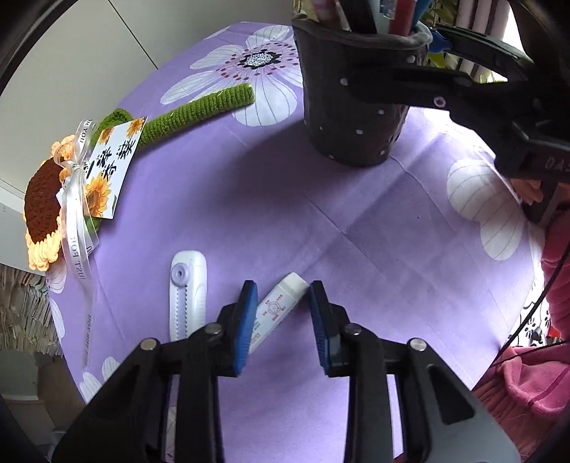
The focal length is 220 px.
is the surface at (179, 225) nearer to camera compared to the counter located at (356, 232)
no
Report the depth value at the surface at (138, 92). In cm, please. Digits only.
25.0
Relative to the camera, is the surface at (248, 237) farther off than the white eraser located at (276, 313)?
yes
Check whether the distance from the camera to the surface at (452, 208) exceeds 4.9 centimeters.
yes
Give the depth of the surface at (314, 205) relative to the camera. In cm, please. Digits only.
14.1
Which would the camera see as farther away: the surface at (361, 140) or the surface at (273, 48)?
surface at (273, 48)
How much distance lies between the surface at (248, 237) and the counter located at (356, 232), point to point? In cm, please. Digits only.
7.0
